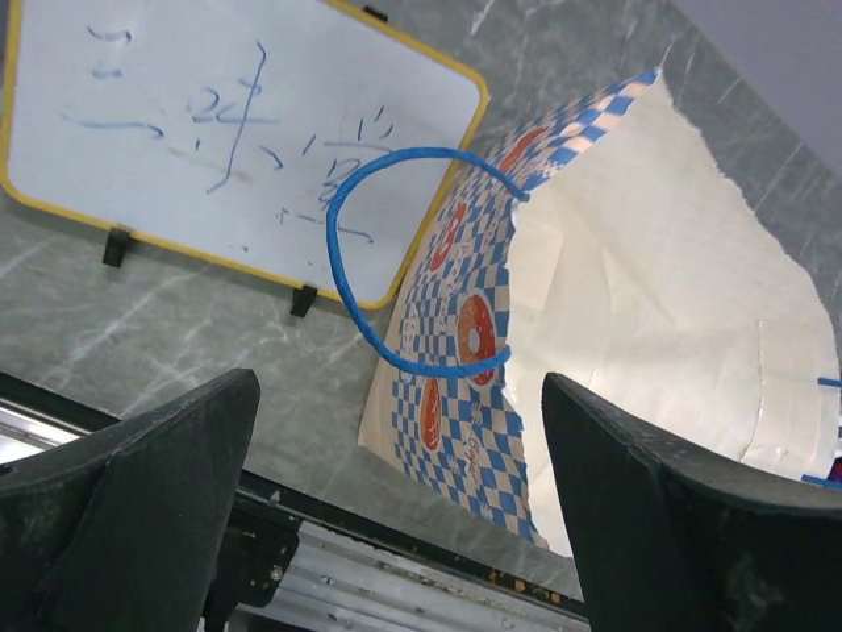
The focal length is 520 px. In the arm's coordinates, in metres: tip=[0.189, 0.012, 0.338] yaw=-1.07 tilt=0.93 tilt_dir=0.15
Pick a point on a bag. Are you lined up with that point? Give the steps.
Bag: at (619, 290)
Spot straight below the gripper: (273, 335)
Gap right in the image ≈ 0.301 m
Gap up in the image ≈ 0.040 m
Image right, in the arm's axes = (cos(yaw), sin(yaw)) = (cos(-1.07), sin(-1.07)) = (0.480, -0.877)
Image up, in the arm's axes = (-sin(yaw), cos(yaw)) = (0.877, 0.480)
Move = gap right · image right + gap up · image up = 0.301 · (0.480, -0.877) + 0.040 · (0.877, 0.480) = (0.180, -0.245) m
Target = tip + move = (0.189, 0.012) + (0.180, -0.245) = (0.369, -0.233) m
Distance to move = √(0.180² + (-0.245)²) = 0.304 m
Lined up (within 0.02 m)? 0.304 ≥ 0.02, so no
